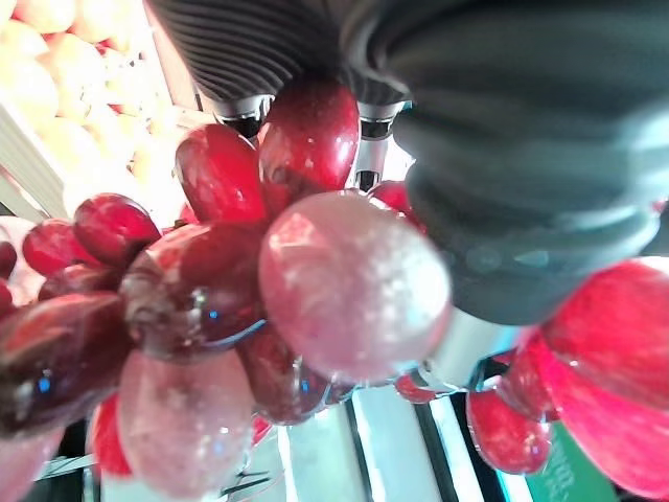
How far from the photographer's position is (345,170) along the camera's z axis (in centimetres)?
7.4

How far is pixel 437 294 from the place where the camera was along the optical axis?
61mm

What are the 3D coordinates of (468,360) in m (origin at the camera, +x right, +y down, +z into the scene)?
(0.027, 0.019, 0.069)

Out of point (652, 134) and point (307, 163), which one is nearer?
point (652, 134)

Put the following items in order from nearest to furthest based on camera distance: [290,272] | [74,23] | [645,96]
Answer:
[645,96], [290,272], [74,23]

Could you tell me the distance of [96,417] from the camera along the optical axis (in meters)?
0.07

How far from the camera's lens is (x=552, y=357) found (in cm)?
6.6

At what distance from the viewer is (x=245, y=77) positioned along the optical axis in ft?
0.23

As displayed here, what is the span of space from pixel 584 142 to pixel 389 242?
30mm

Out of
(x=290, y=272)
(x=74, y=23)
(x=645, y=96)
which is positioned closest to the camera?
(x=645, y=96)

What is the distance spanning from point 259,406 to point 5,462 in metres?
0.05

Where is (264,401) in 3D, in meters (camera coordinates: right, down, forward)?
(-0.017, 0.029, 0.074)

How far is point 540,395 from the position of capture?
7.1 cm

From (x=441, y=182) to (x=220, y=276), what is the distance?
0.04m

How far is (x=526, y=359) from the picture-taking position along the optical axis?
7.0 centimetres

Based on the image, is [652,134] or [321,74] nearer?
[652,134]

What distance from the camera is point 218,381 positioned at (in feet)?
0.21

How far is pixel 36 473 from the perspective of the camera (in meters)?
0.07

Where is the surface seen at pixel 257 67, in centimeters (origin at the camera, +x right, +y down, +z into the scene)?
(-1.7, -4.2, 6.8)

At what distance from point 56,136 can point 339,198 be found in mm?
380

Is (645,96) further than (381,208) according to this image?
No

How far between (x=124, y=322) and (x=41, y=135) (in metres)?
0.35

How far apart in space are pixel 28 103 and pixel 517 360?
1.283 feet
